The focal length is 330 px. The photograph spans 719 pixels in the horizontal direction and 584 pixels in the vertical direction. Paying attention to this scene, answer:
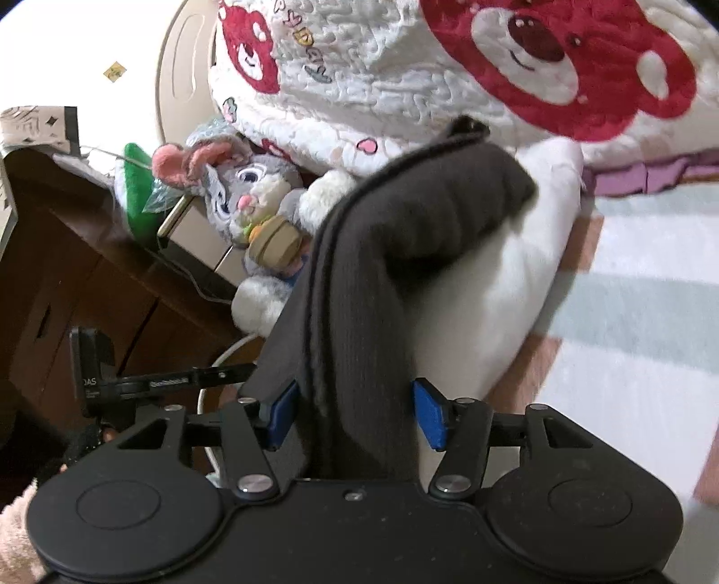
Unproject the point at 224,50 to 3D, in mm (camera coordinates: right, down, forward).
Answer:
(-292, -597, 540)

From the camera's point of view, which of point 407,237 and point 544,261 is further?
point 544,261

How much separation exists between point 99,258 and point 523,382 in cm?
61.1

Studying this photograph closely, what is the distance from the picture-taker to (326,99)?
447mm

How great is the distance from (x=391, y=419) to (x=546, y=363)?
0.155 meters

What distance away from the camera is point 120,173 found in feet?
1.992

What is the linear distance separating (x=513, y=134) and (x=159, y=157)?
2.210ft

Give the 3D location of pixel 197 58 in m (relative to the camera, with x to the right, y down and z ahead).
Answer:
(-0.537, -0.883, 0.806)

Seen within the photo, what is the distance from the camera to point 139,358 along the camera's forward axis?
50.9cm

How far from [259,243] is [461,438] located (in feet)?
1.787

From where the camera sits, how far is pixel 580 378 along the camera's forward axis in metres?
0.184

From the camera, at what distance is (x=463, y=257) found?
0.224 metres

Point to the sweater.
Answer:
(381, 279)

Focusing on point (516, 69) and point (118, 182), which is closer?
point (516, 69)

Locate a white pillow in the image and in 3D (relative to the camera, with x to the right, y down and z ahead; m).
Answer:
(494, 287), at (0.094, -0.019, 0.210)

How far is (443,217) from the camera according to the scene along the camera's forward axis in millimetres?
190

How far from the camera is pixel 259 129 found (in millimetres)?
595

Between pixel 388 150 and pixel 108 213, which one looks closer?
pixel 388 150

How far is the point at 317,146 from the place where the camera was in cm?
54.1
